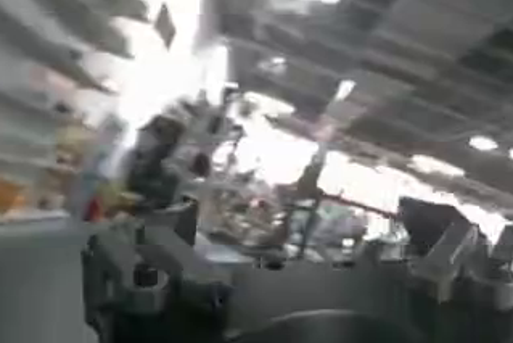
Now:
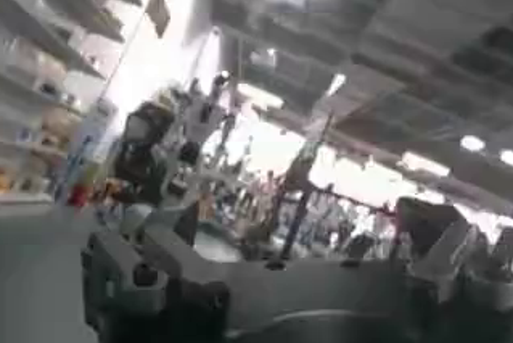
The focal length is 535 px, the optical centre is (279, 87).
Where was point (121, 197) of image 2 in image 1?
[134, 210]
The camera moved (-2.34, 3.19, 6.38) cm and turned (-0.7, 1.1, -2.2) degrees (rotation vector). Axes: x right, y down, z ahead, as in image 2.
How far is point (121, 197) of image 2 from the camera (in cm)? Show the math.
Same point in image 1: (134, 210)
Lens distortion: small
With the camera's turn undone = (134, 210) rotated by (0.7, -1.1, 2.2) degrees = (119, 198)
Disparity in x = 119 - 121 = -2 px, too small to triangulate
Depth ≈ 648.2 cm
